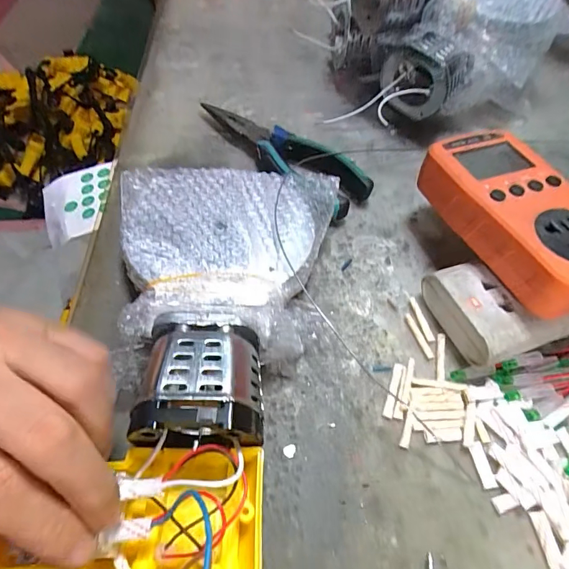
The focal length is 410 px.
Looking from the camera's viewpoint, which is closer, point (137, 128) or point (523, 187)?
point (523, 187)

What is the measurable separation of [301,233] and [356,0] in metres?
0.240

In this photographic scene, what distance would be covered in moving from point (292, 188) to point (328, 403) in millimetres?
142

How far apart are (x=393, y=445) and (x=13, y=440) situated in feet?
0.558

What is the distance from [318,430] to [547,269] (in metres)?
0.142

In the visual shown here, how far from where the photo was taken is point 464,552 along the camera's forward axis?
19.0 cm

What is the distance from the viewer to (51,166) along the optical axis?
1239 millimetres

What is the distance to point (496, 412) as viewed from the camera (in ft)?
0.735

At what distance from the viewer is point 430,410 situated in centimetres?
22.3

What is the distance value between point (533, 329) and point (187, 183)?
230 mm

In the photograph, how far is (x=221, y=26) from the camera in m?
0.426

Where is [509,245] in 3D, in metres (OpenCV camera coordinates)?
(0.121, -0.021, 0.220)

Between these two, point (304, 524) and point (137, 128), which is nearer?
point (304, 524)

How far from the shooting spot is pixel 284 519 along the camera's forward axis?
0.625 feet

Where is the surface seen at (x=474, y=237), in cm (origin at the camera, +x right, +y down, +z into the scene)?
(11.5, -2.8, 24.6)

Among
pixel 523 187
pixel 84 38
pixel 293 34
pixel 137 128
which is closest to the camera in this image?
pixel 523 187

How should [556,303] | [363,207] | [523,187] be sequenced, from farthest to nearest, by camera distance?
[363,207] → [523,187] → [556,303]

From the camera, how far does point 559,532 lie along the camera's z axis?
19.1cm

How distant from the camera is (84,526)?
0.142 meters

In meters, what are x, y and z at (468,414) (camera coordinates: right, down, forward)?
(0.100, 0.071, 0.222)

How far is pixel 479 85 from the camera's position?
1.164 ft

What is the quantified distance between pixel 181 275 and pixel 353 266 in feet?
0.379

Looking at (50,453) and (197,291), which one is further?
(197,291)
